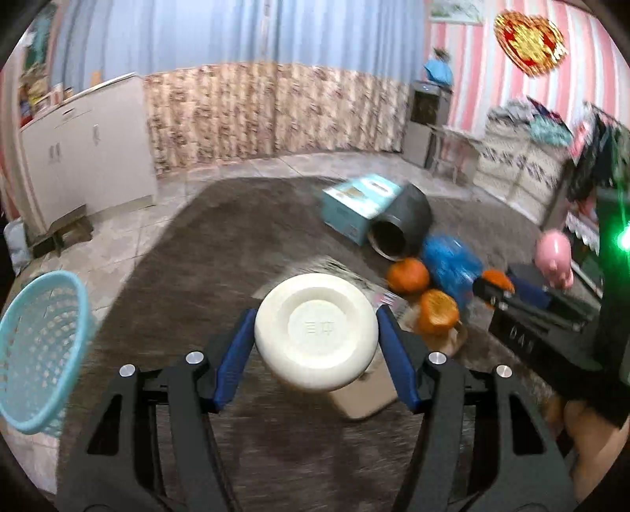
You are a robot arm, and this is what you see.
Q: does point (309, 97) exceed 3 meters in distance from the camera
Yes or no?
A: no
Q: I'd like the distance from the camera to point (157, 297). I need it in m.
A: 0.21
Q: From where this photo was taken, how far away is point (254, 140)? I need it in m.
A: 2.04
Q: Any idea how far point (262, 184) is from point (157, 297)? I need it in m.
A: 0.26
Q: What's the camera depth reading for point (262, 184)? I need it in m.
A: 0.39
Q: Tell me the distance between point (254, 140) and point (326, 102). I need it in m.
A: 0.82
